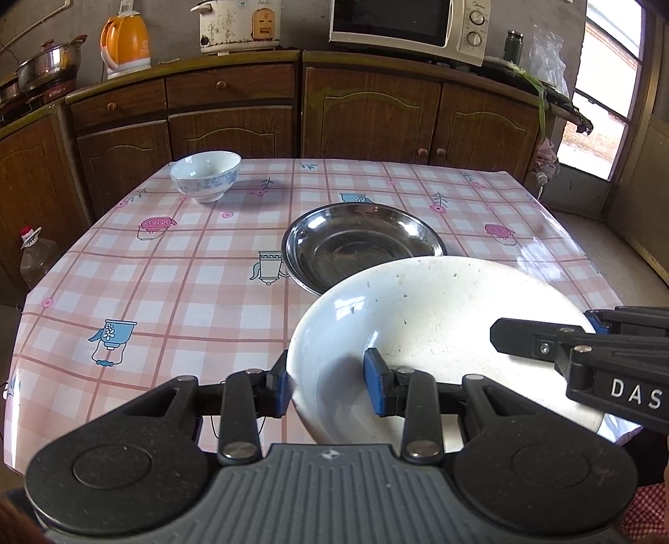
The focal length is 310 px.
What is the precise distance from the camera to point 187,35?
849 millimetres

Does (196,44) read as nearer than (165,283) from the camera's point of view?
No

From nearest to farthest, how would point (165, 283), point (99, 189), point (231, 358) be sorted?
point (231, 358), point (165, 283), point (99, 189)

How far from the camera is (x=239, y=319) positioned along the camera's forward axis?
13.10 inches

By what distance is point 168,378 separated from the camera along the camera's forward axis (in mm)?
268

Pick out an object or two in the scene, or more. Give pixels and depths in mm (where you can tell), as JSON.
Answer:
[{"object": "large white bowl", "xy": [439, 331], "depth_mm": 180}, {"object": "small blue-patterned bowl", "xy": [205, 175]}]

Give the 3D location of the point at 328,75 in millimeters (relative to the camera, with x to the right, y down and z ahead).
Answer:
(-10, -536, 668)

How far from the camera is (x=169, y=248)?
40.5 centimetres

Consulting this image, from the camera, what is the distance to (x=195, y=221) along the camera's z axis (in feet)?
1.504

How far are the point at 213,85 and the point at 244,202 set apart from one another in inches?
17.59

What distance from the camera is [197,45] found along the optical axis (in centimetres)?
89.0

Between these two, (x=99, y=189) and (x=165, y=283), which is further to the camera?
(x=99, y=189)

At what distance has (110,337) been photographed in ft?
0.935

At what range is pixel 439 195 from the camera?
584 mm

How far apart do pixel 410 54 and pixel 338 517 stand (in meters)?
0.992

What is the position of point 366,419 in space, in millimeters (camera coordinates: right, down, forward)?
(18, 69, 149)

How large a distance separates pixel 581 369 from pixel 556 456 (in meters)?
0.051

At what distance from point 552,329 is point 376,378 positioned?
8.2cm
